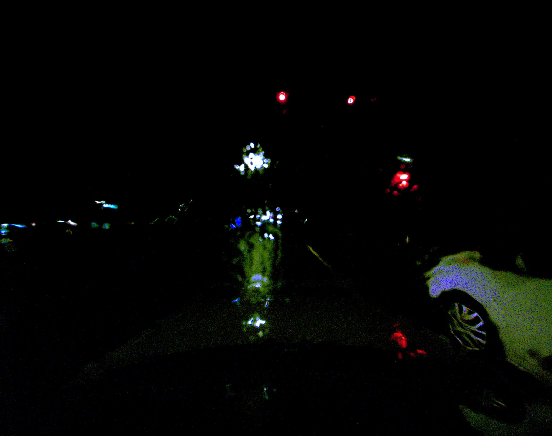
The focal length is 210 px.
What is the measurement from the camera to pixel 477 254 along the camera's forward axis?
2.18 meters

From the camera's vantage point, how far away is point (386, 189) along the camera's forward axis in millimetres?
18754

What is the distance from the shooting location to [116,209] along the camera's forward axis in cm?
1867

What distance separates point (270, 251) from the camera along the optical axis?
9250mm

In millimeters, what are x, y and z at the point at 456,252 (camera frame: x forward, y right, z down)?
(2449, 2098, 418)

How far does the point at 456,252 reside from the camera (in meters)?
2.40

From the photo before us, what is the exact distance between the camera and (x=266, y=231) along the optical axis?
28409mm

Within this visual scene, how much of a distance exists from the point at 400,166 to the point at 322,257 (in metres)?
5.50

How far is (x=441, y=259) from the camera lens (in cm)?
247

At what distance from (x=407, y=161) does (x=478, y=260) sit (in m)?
7.76

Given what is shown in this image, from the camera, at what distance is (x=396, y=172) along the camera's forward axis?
9.52 m

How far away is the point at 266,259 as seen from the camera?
7580mm

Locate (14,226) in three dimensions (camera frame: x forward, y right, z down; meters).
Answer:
(32.51, -41.73, 1.57)

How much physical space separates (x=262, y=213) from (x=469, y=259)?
26695mm

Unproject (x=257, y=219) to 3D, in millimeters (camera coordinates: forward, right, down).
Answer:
(28482, -3076, 410)
